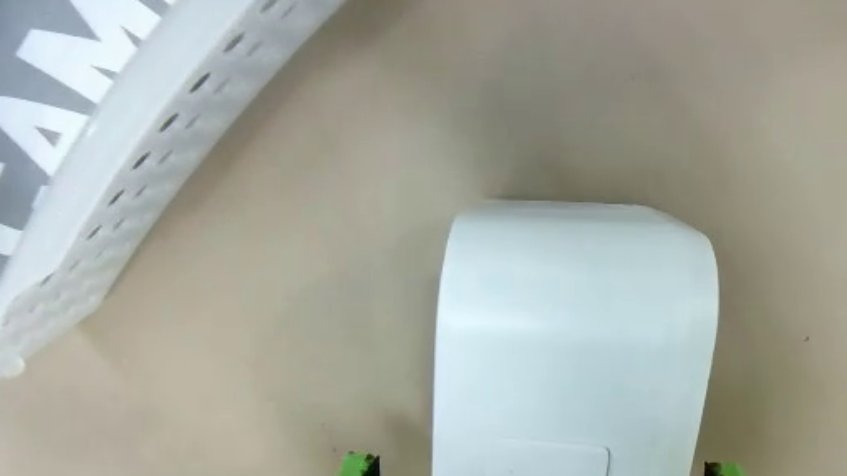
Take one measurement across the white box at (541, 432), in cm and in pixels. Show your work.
Physical size ≈ 4.7 cm
Endpoints: (433, 429), (697, 438)
Apparent size = √((697 − 433)² + (438 − 429)²) = 264 px
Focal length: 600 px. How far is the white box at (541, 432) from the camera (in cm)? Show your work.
Depth = focal length × physical size ÷ apparent size = 600 × 4.7 ÷ 264 = 10.7 cm
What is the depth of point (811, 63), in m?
0.153
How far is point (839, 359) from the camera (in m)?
0.173
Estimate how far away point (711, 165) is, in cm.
16.1
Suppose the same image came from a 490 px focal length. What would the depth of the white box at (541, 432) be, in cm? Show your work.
Depth = focal length × physical size ÷ apparent size = 490 × 4.7 ÷ 264 = 8.7 cm
